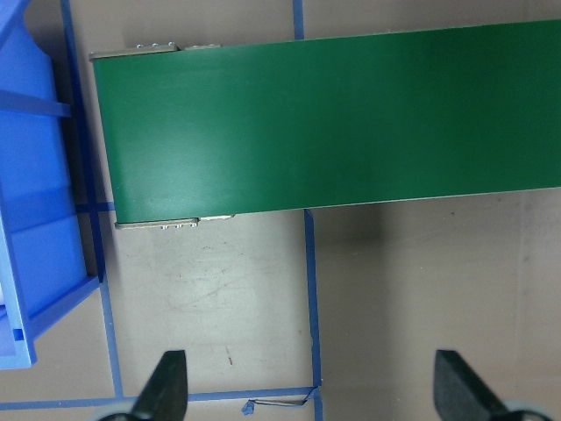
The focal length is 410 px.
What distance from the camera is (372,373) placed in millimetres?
483

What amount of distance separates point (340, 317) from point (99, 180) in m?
0.312

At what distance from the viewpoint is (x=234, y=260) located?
46.1 cm

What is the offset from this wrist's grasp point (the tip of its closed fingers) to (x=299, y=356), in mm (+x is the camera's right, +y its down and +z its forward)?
(7, 113, 319)

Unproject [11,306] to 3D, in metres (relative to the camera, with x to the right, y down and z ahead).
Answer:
(-0.219, 0.076, 0.328)

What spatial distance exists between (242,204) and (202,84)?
11.4 cm

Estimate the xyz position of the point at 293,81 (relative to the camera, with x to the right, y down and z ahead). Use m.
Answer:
(0.009, -0.118, 0.366)

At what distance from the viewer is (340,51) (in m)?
0.362

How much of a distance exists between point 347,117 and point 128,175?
0.210m

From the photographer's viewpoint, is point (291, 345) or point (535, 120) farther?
point (291, 345)

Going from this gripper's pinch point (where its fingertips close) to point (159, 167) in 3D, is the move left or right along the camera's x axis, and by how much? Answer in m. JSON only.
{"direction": "left", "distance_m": 0.126}

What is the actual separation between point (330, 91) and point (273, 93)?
52mm

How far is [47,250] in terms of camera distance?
390 mm

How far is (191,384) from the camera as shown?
0.485 metres

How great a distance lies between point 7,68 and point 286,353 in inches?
15.69

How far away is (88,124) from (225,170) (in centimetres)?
17.5

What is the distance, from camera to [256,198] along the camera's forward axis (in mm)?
382

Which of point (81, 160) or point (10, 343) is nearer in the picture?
point (10, 343)

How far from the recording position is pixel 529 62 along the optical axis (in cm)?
36.0

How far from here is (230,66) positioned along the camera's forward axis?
364 mm

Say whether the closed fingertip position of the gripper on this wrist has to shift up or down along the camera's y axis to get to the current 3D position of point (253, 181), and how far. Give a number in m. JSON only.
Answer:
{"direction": "up", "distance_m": 0.086}

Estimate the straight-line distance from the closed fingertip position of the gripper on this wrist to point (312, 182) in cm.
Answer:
23.6

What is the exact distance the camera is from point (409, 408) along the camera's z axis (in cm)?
49.0

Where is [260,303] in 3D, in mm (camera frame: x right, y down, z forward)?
(-25, 106, 469)

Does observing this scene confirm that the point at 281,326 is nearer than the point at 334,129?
No
